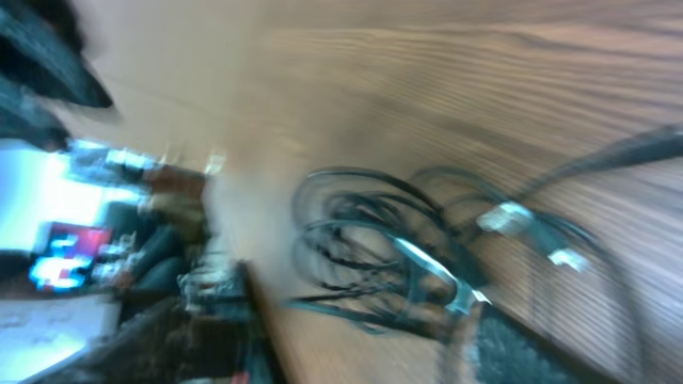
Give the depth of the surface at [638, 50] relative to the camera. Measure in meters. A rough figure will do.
Its depth is about 0.17 m.
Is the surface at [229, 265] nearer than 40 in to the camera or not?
Yes
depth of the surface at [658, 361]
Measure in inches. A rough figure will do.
I'd say 5 in.
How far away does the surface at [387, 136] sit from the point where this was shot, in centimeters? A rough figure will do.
32 cm.
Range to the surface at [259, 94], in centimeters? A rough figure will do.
Estimated at 68 cm.
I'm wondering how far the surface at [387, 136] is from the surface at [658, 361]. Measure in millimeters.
That's roughly 230 mm.
